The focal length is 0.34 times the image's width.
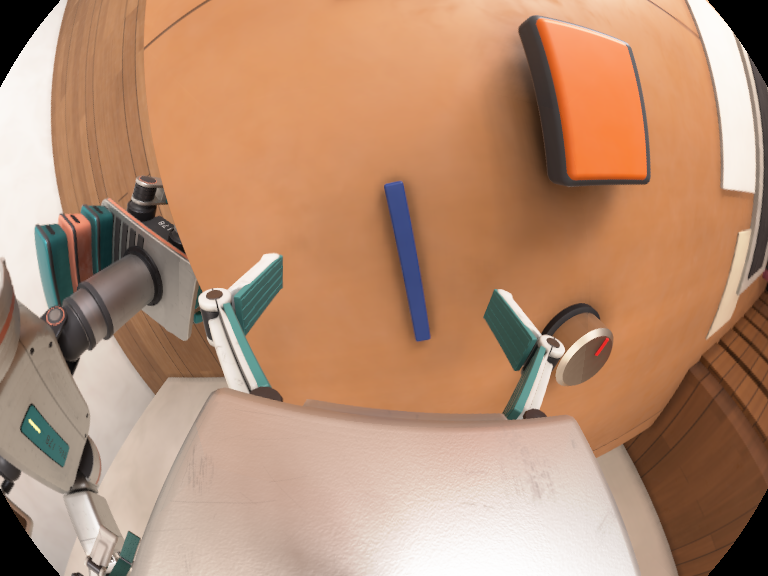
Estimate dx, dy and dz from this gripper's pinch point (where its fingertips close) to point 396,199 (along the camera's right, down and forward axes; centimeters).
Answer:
(0.5, -6.2, 0.5)

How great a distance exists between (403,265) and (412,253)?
0.012 m

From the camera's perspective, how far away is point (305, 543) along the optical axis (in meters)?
0.024

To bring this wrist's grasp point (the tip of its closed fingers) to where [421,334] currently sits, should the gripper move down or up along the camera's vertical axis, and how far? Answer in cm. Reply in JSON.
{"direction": "down", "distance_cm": 4.2}

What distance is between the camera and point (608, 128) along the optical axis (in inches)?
4.27

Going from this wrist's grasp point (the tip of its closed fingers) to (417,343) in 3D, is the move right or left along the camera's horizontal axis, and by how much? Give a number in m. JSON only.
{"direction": "right", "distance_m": 0.029}

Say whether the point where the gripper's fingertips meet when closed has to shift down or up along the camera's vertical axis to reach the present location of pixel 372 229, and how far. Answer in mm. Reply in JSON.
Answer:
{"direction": "up", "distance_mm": 45}

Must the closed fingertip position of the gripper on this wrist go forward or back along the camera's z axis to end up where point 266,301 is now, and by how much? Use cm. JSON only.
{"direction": "back", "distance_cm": 2.9}

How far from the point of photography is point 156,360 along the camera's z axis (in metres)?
1.499

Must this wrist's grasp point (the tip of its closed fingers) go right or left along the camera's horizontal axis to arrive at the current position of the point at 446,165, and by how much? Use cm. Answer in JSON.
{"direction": "right", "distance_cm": 4.2}

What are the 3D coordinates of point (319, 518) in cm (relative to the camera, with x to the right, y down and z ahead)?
(-1.0, 3.6, 2.9)

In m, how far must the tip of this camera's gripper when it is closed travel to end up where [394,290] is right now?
0.049

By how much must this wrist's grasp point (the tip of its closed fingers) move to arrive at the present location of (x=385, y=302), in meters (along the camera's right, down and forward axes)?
(-0.002, 0.013, 0.054)

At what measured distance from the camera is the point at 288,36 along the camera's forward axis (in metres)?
0.124

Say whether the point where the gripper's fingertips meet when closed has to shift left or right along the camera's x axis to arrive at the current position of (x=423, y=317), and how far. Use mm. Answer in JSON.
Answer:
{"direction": "right", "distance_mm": 30}

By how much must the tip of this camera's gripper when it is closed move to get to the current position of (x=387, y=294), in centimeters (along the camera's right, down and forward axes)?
(-0.1, 0.6, 5.1)

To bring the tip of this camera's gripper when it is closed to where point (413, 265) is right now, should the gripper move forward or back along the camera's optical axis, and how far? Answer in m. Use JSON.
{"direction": "forward", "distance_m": 0.028}

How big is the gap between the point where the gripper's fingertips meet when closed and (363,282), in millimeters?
50

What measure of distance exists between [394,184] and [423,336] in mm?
133
